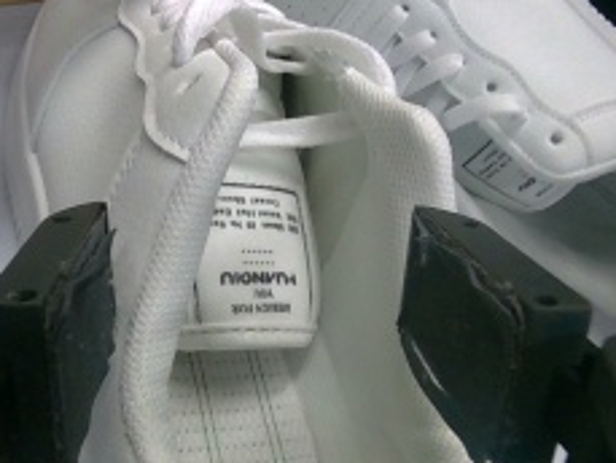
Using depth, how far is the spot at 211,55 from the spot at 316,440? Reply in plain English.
The distance of the spot at 211,55 from the spot at 316,440 is about 4 inches.
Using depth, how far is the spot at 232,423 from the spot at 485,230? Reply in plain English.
The distance of the spot at 232,423 from the spot at 485,230 is about 4 inches.
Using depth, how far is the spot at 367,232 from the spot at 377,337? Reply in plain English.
The distance of the spot at 367,232 from the spot at 377,337 is about 1 inch.
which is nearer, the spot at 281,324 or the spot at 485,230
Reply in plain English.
Looking at the spot at 281,324 and the spot at 485,230, what sits nearer the lens is the spot at 485,230.
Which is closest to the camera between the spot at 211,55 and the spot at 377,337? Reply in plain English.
Comparing how far the spot at 211,55 and the spot at 377,337 are from the camera, the nearer is the spot at 211,55.
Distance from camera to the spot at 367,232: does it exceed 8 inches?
no
